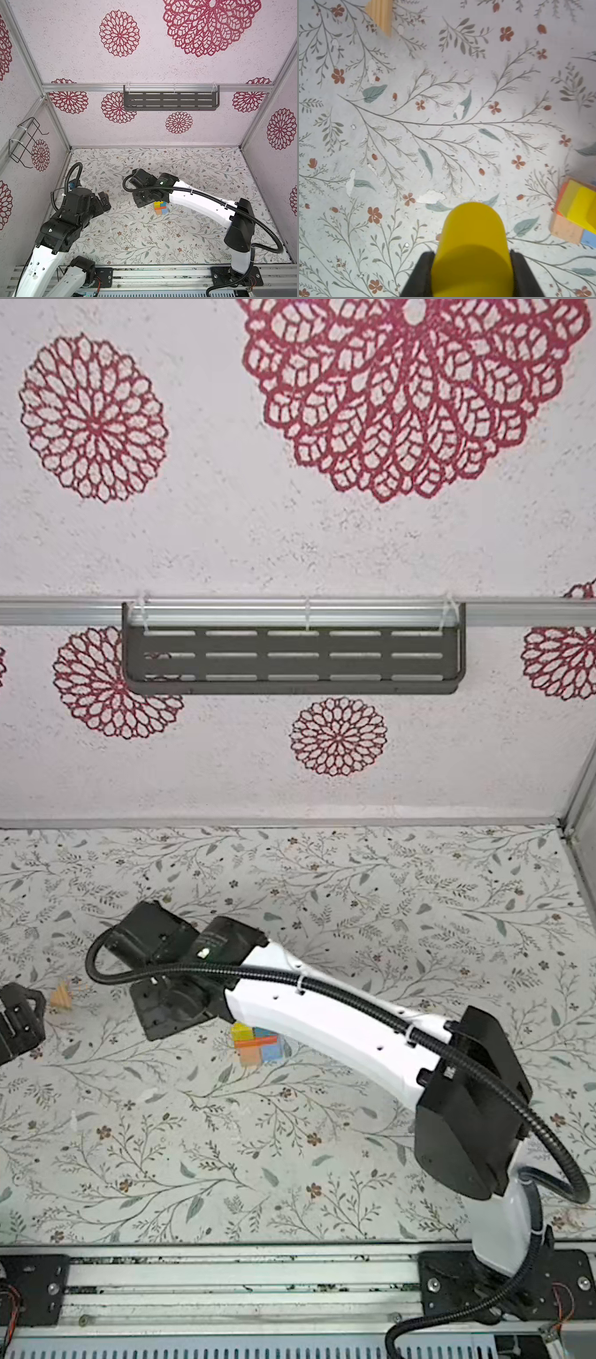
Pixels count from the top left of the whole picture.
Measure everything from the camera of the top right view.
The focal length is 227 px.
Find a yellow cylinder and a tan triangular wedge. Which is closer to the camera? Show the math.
Yellow cylinder: pixel (472, 237), depth ≈ 7.9 cm
Tan triangular wedge: pixel (380, 9), depth ≈ 26.0 cm
Compare the depths: 7.9 < 26.0
Closer: yellow cylinder
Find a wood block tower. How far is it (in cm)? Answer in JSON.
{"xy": [591, 211], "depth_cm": 18.1}
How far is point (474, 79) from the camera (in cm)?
26.0
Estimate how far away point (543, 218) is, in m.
0.249
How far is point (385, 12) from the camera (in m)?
0.259
